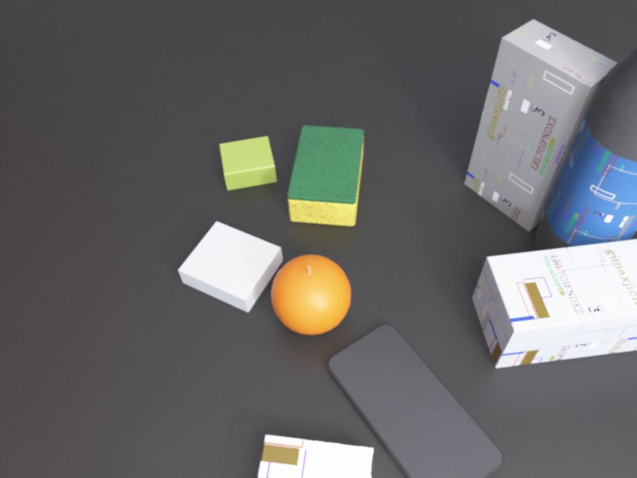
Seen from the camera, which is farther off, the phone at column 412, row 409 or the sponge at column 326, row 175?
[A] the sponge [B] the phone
[A] the sponge
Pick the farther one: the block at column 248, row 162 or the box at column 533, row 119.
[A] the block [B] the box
[A] the block
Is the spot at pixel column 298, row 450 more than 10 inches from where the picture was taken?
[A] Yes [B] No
[A] Yes
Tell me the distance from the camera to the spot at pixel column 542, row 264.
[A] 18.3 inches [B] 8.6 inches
[A] 18.3 inches
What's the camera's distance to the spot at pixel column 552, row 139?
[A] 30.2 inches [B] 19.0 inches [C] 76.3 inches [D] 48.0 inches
[B] 19.0 inches
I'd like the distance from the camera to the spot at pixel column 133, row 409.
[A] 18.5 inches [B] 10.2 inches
[A] 18.5 inches
